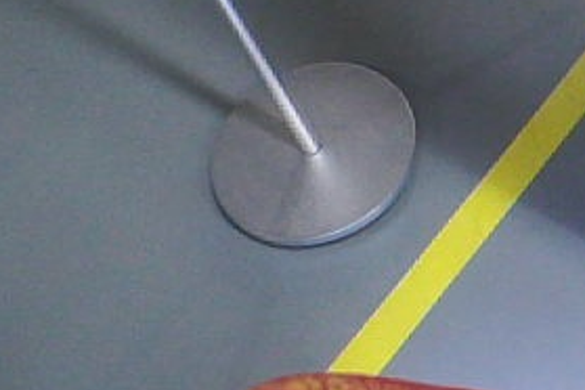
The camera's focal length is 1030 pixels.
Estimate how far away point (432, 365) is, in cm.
117.2
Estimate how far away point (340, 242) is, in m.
1.278
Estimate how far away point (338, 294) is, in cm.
124.4
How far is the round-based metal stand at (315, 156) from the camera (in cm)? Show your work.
Actual size ~ 27.2 cm
Opposite edges: (225, 215), (405, 100)
Size in pixels = sqrt((405 - 225)**2 + (215 - 100)**2) = 214 px
Distance = focal length * actual size / size in pixels = 1030 * 27.2 / 214 = 130.9 cm
